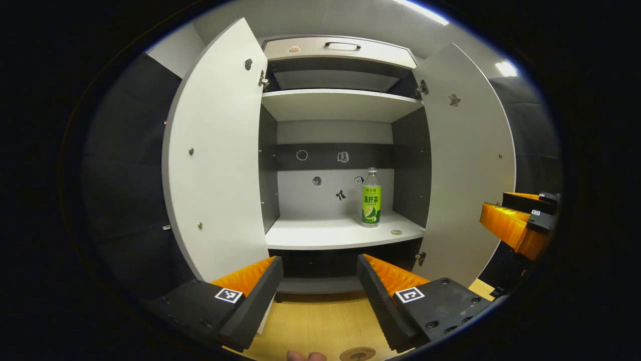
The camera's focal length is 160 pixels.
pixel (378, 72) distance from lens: 43 cm
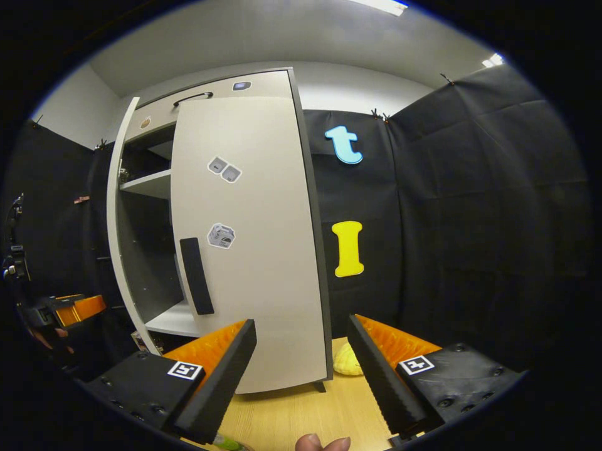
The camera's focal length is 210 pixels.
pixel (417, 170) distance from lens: 92 cm
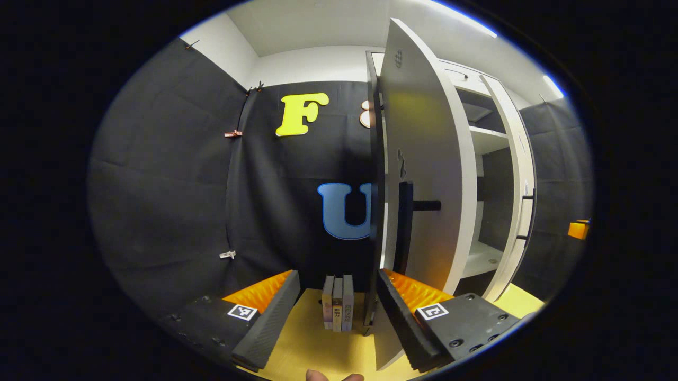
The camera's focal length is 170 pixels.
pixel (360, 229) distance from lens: 85 cm
